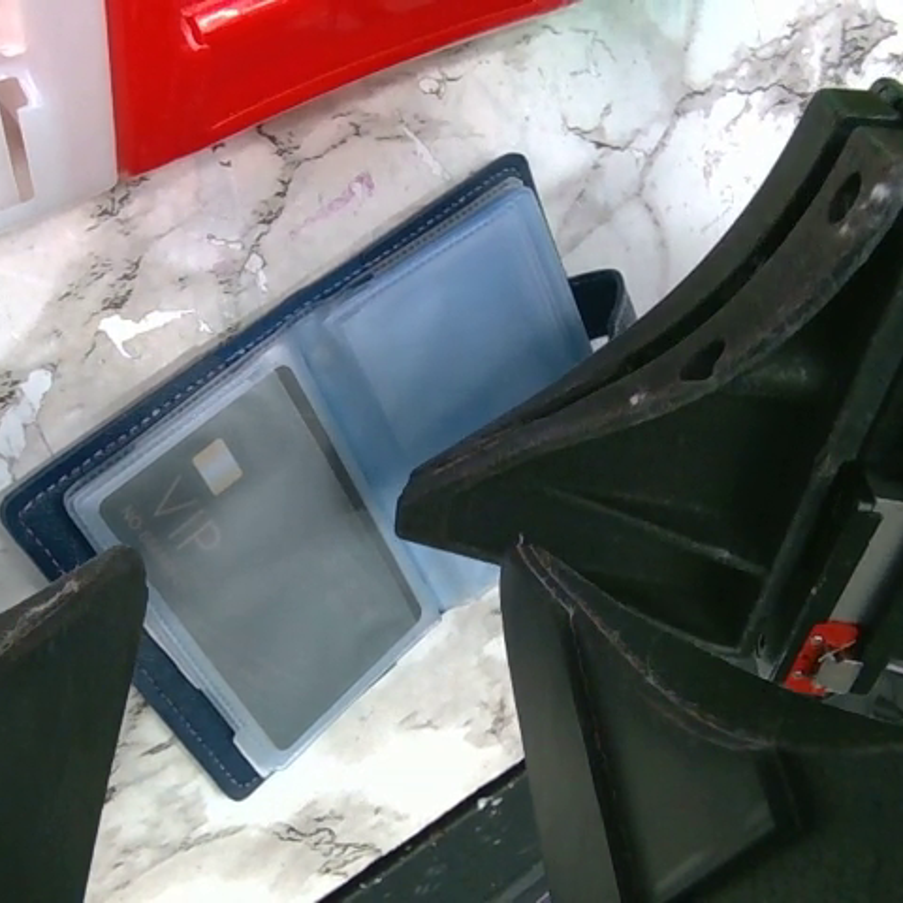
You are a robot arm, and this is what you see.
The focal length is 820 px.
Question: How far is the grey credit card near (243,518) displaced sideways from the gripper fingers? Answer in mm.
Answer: Estimate: 21 mm to the left.

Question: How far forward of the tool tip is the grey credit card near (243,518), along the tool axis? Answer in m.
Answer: The grey credit card near (243,518) is 0.032 m ahead.

